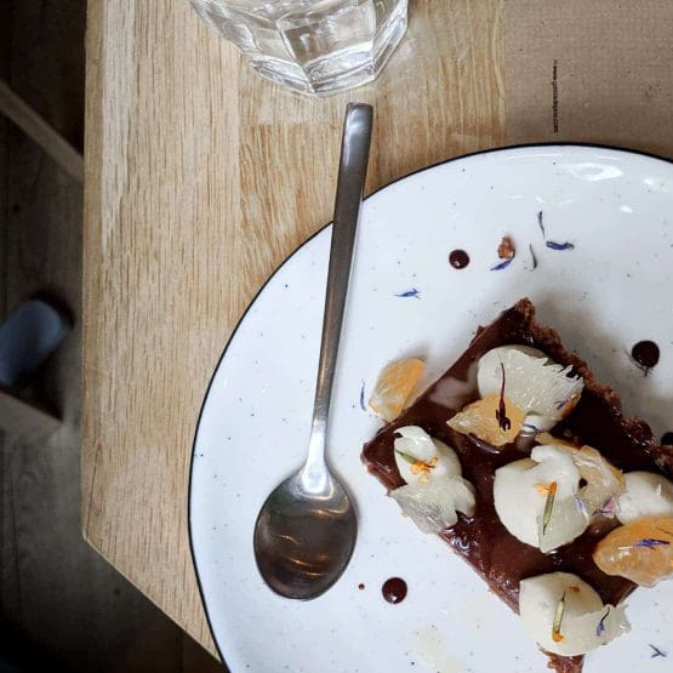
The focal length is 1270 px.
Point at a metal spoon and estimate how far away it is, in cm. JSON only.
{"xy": [313, 490], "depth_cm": 36.1}
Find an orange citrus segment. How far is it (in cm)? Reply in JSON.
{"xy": [649, 549], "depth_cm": 34.9}
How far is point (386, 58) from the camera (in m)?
0.37
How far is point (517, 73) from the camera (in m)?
0.37
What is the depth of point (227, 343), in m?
0.36
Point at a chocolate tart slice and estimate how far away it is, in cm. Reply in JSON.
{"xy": [482, 465], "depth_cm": 36.5}
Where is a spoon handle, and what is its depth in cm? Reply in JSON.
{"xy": [340, 274], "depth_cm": 35.4}
